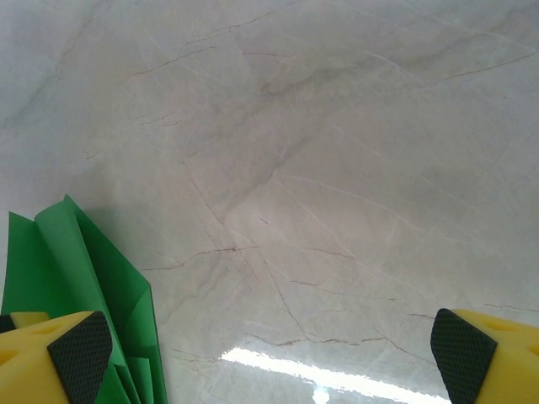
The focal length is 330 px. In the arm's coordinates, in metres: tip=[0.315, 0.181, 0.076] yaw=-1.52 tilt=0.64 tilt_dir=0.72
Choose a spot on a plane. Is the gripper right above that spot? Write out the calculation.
Plane: at (59, 261)
Spot straight below the gripper: (330, 282)
Offset right in the picture ≈ -0.164 m
Offset up in the picture ≈ 0.003 m
Picture right, in the arm's axes = (cos(yaw), sin(yaw)) = (cos(-1.52), sin(-1.52)) = (0.051, -0.999)
Picture up, in the arm's axes = (-sin(yaw), cos(yaw)) = (0.999, 0.051)
Move = offset right × picture right + offset up × picture up = -0.164 × (0.051, -0.999) + 0.003 × (0.999, 0.051) = (-0.005, 0.164) m
Target = tip + move = (0.315, 0.181) + (-0.005, 0.164) = (0.310, 0.345) m
Distance to move = √((-0.005)² + 0.164²) = 0.164 m
Lined up (within 0.02 m)? 0.164 ≥ 0.02, so no
